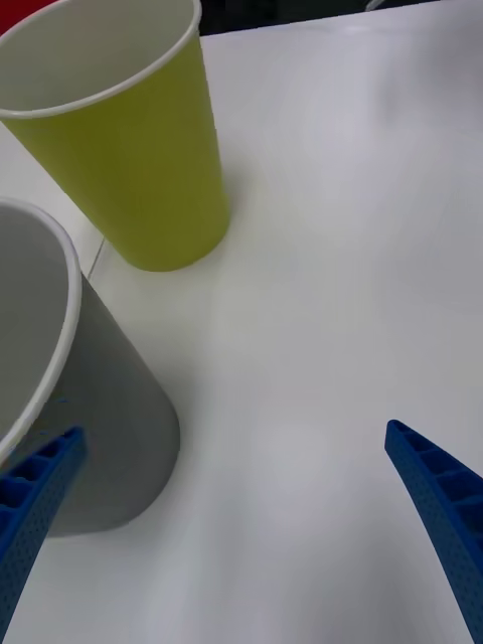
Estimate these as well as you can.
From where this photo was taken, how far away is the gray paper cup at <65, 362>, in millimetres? 180 mm or so.
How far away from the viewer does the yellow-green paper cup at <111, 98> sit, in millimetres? It's about 279 mm away.
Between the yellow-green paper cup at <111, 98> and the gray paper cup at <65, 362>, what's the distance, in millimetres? It's about 204 mm.
